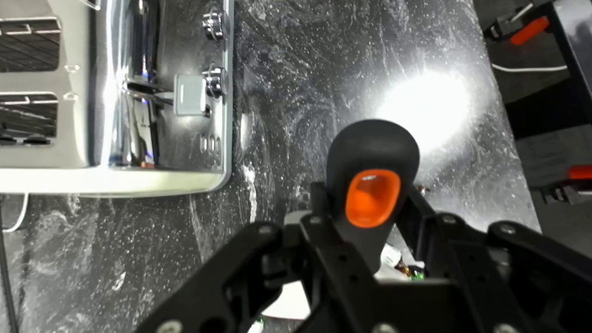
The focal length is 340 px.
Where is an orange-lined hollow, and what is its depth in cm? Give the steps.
Position in the image: (375, 185)
Endpoints: (348, 193), (395, 203)
Span in pixels = sqrt((395 - 348)**2 + (203 - 193)**2) = 48 px
True span ~ 2.2 cm
Depth = focal length * true span / span in pixels = 340 * 2.2 / 48 = 15.6 cm
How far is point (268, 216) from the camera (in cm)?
38.0
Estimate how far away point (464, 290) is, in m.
0.083
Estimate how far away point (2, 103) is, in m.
0.232
